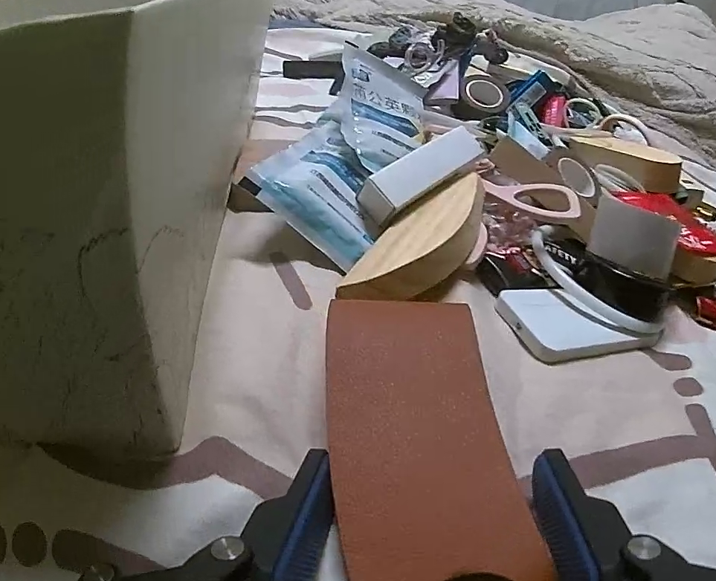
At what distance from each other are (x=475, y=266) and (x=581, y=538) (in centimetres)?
12.8

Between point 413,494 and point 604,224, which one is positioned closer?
point 413,494

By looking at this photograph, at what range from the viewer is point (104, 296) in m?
0.083

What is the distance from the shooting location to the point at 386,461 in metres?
0.109

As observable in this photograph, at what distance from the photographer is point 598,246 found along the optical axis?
191 mm

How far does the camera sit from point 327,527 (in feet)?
0.340

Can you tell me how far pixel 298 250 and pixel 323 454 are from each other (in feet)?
0.336

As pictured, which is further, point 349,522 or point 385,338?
point 385,338

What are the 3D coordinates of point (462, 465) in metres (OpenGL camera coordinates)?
(0.026, -0.044, -0.106)

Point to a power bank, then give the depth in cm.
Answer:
(574, 322), 17.2 cm

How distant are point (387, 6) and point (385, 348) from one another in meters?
0.615

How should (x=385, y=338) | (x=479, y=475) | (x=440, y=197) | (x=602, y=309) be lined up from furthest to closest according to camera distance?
(x=440, y=197) > (x=602, y=309) > (x=385, y=338) > (x=479, y=475)

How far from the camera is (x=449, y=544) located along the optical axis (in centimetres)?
9.1

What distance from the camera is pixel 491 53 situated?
0.394 m

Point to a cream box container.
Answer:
(27,192)

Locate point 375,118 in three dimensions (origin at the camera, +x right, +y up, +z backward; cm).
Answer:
(0.7, 9.4, -23.8)

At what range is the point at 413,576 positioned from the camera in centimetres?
8.7

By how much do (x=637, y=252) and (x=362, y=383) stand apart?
14.0 centimetres

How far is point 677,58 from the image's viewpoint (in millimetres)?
497
